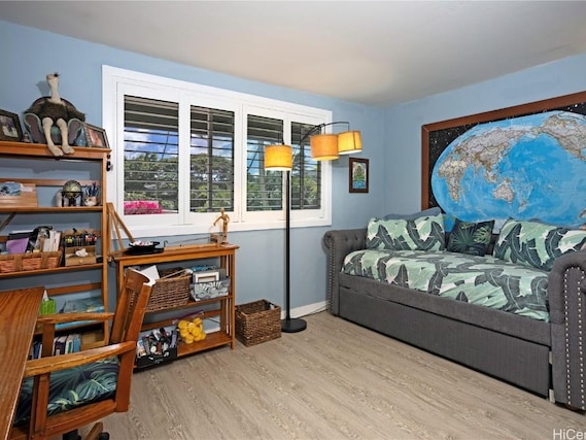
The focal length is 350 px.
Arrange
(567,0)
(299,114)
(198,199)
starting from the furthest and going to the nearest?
(299,114), (198,199), (567,0)

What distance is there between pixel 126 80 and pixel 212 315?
6.74 feet

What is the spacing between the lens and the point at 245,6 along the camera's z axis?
2127 millimetres

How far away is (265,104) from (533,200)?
8.65ft

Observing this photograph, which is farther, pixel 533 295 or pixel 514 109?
pixel 514 109

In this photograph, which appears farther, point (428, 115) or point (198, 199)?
point (428, 115)

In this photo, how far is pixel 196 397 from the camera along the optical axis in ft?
7.35

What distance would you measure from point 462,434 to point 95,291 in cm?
259

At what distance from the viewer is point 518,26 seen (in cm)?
230

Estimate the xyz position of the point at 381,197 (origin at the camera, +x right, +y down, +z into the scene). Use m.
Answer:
(1.15, -0.29, 4.53)

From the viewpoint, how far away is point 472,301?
8.18 ft

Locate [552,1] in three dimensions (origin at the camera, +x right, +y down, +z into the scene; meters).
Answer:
(1.53, -1.28, 2.01)

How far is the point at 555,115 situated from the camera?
2921 millimetres

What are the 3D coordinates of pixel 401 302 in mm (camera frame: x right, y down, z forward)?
(931, 707, 2992)

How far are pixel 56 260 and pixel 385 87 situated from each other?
321cm

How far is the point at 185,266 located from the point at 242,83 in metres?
1.77

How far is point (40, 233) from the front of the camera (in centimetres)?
234

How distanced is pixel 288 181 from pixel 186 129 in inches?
40.0

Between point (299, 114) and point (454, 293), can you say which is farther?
point (299, 114)

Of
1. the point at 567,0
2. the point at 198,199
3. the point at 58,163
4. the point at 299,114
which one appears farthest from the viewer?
the point at 299,114

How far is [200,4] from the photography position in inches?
83.5

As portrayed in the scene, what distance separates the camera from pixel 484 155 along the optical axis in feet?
11.1

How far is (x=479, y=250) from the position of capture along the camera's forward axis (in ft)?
10.3
